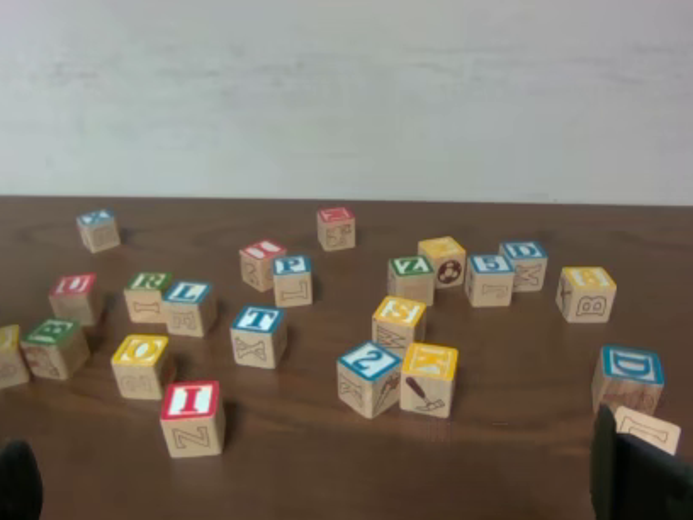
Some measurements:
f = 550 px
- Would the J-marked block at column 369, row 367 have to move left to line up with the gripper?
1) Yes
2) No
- 1)
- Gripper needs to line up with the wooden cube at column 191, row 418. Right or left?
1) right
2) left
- 2)
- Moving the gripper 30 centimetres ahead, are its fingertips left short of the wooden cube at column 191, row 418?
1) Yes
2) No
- 2)
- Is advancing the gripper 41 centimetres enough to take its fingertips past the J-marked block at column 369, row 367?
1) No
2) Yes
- 2)
